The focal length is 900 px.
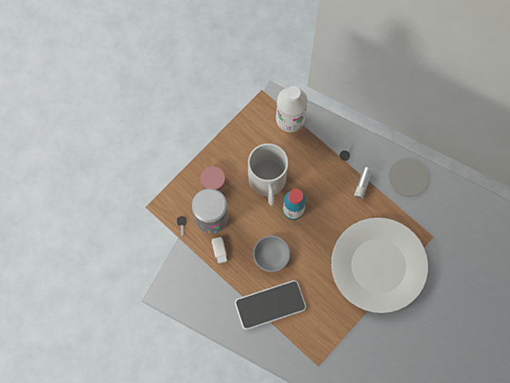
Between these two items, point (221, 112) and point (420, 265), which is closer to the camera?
point (420, 265)

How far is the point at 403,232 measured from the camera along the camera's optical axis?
1.98m

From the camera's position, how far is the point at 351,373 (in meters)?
1.91

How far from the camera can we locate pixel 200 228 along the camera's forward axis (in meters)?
1.98

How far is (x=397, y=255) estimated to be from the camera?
197.1 centimetres

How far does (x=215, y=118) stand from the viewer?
2755mm

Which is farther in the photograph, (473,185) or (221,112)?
(221,112)

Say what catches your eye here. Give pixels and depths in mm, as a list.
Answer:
- mug [268,168]: 2028 mm
- cylinder [213,178]: 1998 mm

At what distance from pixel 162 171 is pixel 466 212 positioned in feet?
3.40

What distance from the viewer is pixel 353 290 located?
76.48 inches

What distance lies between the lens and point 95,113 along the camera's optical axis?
9.055 ft

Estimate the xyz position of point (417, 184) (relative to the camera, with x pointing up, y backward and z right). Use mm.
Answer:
(15, -2019, 366)

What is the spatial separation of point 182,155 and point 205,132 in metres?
0.10

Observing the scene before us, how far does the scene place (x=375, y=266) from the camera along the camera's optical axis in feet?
6.45

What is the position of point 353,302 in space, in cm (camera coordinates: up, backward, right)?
(-23.9, -192.8, 21.2)

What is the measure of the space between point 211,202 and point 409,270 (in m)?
0.46

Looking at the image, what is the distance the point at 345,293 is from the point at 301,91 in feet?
1.47

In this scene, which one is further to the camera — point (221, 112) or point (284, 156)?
point (221, 112)
